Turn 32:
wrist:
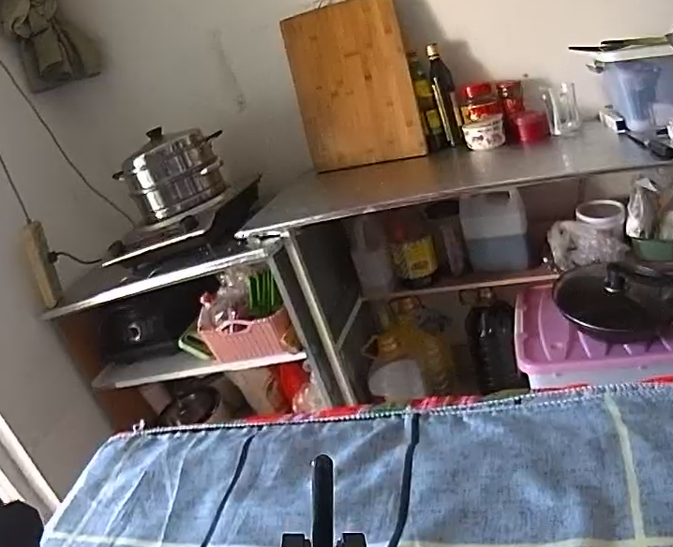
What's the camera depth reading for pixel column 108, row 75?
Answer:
Pixel column 108, row 75 sits about 161 centimeters away.
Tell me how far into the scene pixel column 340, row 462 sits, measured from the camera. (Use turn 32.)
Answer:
It's 46 centimeters away.
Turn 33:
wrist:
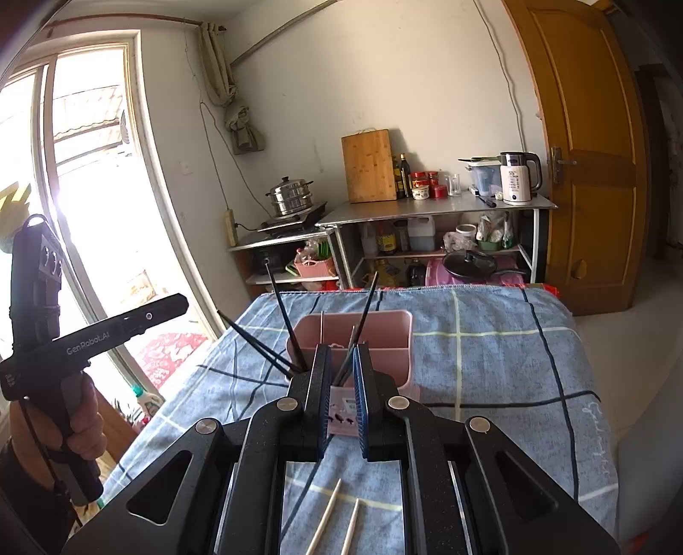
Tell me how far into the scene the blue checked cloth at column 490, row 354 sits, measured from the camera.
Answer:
37 centimeters, roughly.
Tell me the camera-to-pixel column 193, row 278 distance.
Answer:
I'd estimate 142 centimeters.
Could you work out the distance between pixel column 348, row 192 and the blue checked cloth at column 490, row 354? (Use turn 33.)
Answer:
approx 149 centimeters
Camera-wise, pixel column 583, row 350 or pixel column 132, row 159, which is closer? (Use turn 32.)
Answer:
The closer one is pixel column 583, row 350.
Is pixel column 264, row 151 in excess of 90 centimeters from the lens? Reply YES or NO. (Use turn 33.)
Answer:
YES
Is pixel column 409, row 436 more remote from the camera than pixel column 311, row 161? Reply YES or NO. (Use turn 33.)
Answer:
NO
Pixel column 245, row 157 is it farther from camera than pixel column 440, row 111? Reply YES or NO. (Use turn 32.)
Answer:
YES
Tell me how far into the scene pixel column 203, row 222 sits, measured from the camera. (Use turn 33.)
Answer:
It's roughly 139 centimeters from the lens.
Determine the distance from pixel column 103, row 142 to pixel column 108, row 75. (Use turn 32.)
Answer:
~23 centimeters
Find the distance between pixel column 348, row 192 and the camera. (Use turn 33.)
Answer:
Close to 165 centimeters.
